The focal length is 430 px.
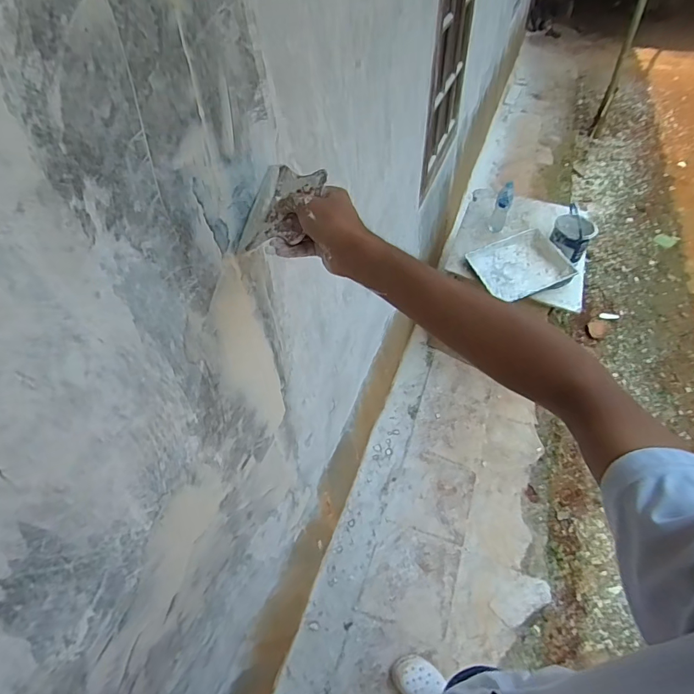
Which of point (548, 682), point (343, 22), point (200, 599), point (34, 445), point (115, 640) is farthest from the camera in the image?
point (200, 599)

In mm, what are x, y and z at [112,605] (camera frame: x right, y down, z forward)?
(-251, 276, 486)

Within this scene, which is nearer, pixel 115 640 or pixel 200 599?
pixel 115 640

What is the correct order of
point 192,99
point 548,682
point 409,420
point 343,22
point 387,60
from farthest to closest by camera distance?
1. point 409,420
2. point 387,60
3. point 343,22
4. point 548,682
5. point 192,99

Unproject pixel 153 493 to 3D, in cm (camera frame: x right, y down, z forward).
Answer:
(-21.6, 16.3, 49.7)

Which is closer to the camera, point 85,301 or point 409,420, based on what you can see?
point 85,301

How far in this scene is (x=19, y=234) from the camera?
0.279 metres

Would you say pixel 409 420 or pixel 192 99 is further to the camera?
pixel 409 420

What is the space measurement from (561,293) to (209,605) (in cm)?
155.7

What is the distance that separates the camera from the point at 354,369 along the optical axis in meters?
1.204

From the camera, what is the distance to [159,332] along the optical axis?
1.400 ft

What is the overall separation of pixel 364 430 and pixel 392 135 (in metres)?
1.027

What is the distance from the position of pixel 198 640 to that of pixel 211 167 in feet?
2.355

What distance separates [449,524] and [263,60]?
5.211 ft

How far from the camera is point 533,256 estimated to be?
68.68 inches

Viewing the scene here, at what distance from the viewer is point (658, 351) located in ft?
7.467

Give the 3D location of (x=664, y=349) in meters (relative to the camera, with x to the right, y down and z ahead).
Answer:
(1.752, 0.006, 2.285)

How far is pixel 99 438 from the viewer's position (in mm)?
396

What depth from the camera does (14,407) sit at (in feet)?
1.022

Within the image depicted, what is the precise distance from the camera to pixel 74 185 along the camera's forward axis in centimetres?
30.3

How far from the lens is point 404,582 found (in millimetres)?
1500

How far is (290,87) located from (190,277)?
286 mm

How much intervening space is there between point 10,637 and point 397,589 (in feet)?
4.376
